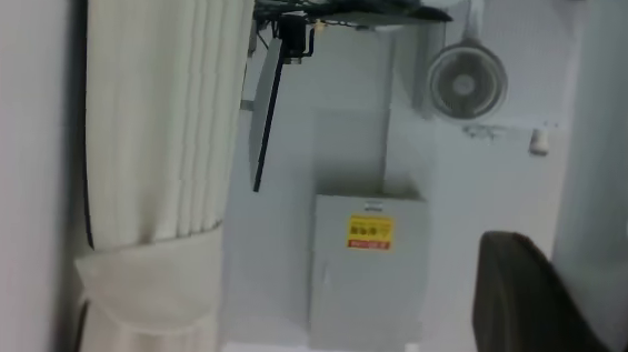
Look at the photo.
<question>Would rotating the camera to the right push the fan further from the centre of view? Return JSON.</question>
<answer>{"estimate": "no"}</answer>
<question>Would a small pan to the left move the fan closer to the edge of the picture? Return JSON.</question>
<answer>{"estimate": "yes"}</answer>
